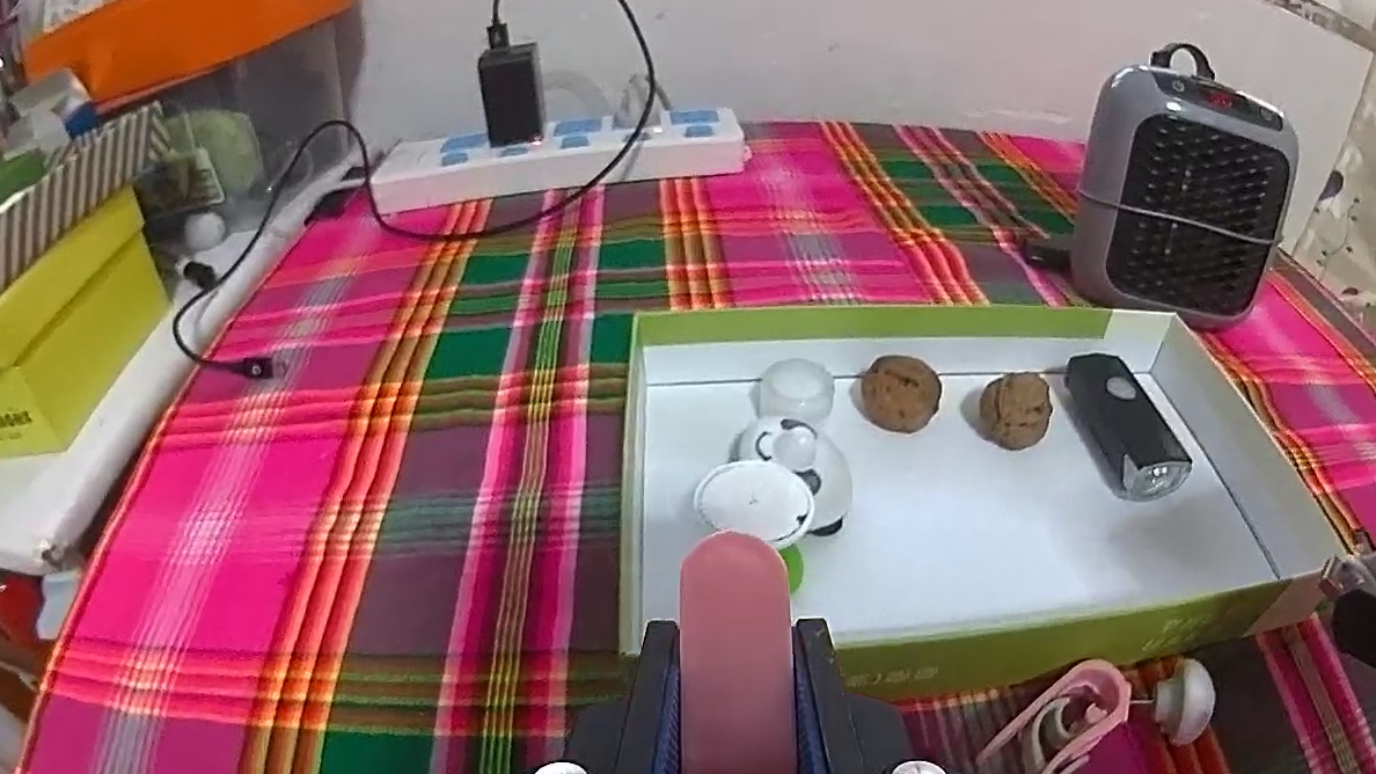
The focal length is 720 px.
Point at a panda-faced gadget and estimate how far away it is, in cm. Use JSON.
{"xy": [805, 462], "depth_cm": 22.6}
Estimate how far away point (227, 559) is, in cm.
21.9
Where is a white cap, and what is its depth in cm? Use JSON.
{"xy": [795, 392], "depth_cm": 25.3}
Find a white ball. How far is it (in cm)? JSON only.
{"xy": [1186, 702], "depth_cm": 16.2}
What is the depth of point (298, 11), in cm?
36.7
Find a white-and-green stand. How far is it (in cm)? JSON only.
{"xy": [754, 503], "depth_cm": 19.7}
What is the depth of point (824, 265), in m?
0.36
